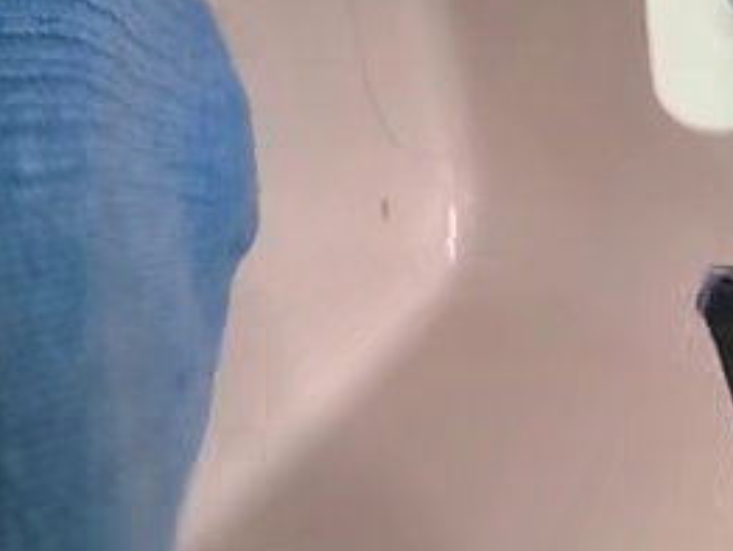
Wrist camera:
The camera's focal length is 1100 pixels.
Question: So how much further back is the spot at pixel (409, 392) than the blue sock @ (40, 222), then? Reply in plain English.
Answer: by 169 mm

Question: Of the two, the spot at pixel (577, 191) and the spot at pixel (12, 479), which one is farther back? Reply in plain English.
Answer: The spot at pixel (577, 191) sits farther back.

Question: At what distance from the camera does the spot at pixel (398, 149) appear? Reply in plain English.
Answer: 250 mm or so.

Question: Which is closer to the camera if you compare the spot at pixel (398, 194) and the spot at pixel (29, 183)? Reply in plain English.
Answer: The spot at pixel (29, 183), by the look of it.

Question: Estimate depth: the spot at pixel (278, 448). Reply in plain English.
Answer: Roughly 233 mm.

